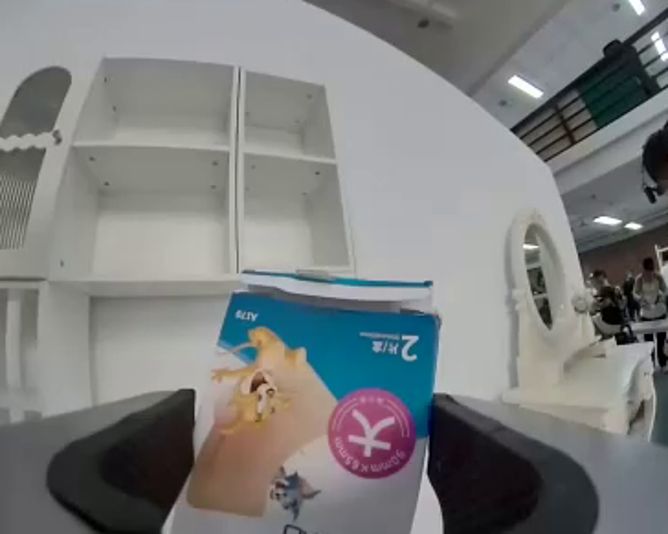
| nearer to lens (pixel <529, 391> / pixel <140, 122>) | pixel <140, 122> |
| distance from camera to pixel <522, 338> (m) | 1.129 |
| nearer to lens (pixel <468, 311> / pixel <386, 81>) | pixel <468, 311> |
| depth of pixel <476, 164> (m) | 1.379 |
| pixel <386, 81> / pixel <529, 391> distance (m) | 1.594 |
